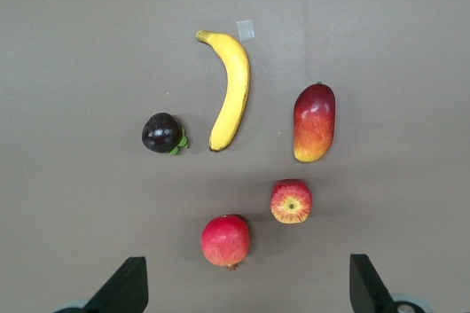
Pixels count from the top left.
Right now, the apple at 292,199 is 35.3 centimetres from the gripper tips.
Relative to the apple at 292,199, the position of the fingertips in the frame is lower.
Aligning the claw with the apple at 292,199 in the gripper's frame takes 3.9 centimetres right and 6.8 centimetres down.
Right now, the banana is 39.9 centimetres from the gripper tips.
